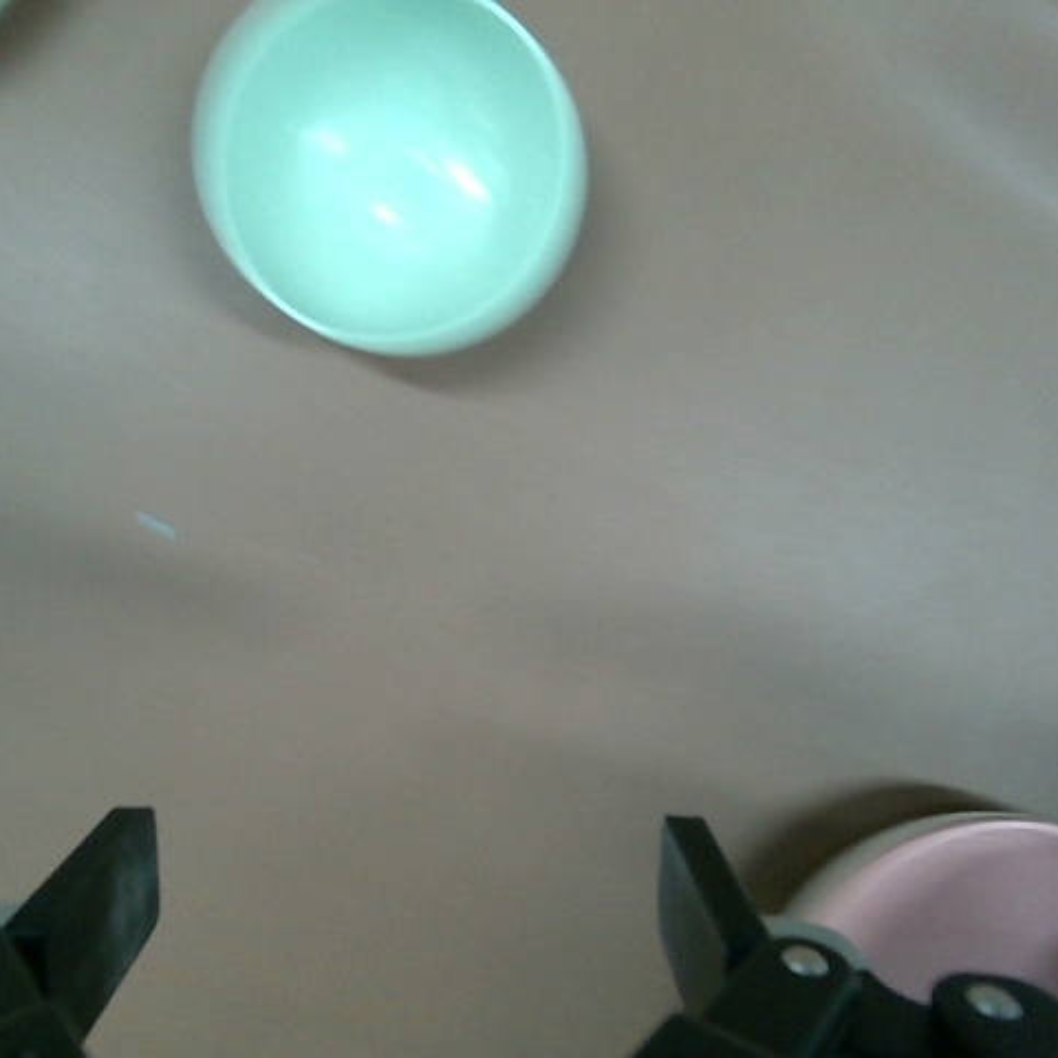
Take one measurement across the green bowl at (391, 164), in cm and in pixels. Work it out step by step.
True size ~ 14.3 cm
Edges: (197, 178), (585, 178)
Apparent size = 585 - 197 = 388 px
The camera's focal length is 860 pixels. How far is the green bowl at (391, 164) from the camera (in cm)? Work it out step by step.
Distance = focal length * true size / apparent size = 860 * 14.3 / 388 = 31.7 cm
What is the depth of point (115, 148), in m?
0.353
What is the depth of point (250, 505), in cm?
37.0
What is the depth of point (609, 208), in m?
0.364
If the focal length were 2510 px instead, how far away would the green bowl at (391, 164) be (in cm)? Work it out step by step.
Distance = focal length * true size / apparent size = 2510 * 14.3 / 388 = 92.5 cm
